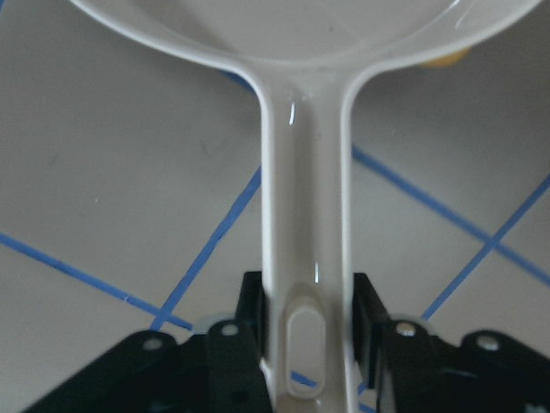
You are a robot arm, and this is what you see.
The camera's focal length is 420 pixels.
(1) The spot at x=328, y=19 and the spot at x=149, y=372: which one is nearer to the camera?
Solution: spot at x=149, y=372
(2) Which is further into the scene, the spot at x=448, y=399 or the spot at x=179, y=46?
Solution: spot at x=179, y=46
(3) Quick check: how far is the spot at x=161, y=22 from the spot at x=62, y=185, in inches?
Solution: 8.5
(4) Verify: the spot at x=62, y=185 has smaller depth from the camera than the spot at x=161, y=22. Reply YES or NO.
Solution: NO
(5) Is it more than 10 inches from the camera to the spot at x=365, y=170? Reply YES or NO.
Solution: YES
